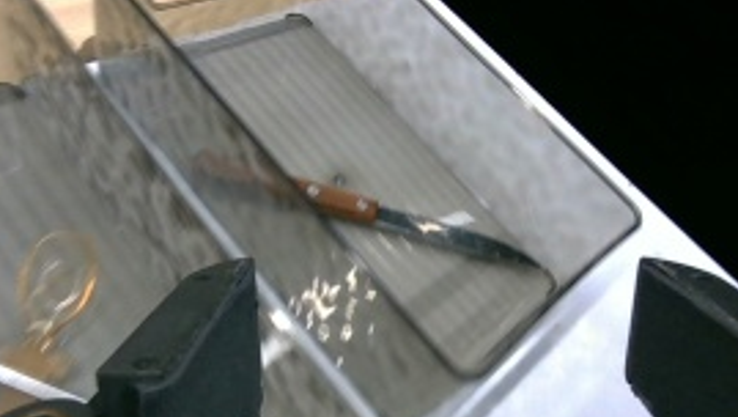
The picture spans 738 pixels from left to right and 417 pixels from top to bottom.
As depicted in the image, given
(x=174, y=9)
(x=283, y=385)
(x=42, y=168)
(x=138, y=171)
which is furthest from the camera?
(x=174, y=9)

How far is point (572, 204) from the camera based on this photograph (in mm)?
328

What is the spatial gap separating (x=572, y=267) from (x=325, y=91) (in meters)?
0.19

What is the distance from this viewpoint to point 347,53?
0.41 metres

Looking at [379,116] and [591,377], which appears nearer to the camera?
[591,377]

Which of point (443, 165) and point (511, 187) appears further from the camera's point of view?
point (443, 165)

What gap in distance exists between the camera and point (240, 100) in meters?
0.36

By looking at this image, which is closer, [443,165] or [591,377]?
[591,377]

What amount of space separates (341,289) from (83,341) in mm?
110

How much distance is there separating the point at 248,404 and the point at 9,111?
0.28 metres

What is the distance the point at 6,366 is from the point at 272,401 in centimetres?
10.1

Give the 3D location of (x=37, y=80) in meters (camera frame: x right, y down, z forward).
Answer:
(-0.158, -0.060, 0.297)

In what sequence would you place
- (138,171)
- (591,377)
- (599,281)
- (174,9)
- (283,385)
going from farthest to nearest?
(599,281) → (174,9) → (591,377) → (138,171) → (283,385)

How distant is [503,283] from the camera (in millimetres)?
340

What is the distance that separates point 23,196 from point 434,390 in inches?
8.11

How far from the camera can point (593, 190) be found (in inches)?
12.44

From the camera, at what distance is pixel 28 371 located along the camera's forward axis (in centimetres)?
23.3

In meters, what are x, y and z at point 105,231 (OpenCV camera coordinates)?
(-0.122, 0.011, 0.281)

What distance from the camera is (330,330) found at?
267 mm

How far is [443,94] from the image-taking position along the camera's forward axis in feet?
1.20

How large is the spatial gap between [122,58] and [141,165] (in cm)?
9.4

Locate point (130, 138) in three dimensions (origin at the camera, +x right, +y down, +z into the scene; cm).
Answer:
(-9.0, -2.6, 23.3)

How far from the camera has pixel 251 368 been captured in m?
0.09
